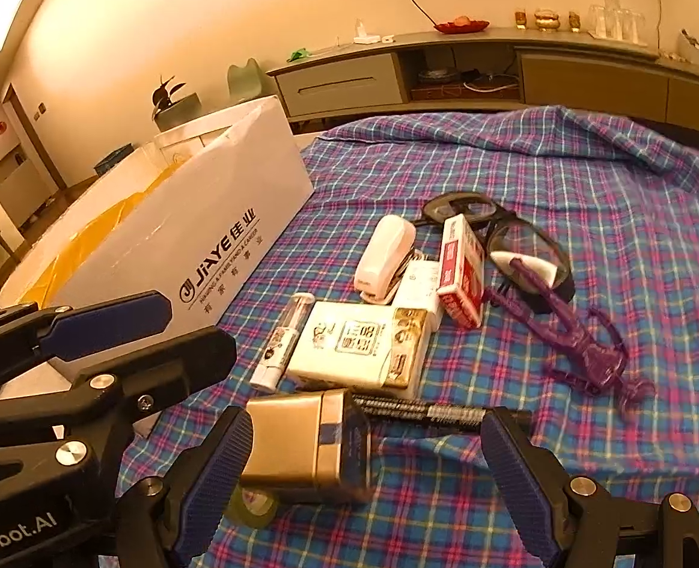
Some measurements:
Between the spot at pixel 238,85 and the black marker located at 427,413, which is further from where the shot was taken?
spot at pixel 238,85
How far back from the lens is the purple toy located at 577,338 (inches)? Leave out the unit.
7
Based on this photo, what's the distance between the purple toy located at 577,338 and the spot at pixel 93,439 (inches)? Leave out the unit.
8
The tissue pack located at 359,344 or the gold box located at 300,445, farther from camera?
tissue pack
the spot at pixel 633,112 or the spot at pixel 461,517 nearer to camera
spot at pixel 461,517
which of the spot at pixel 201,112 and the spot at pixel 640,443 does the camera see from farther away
spot at pixel 201,112
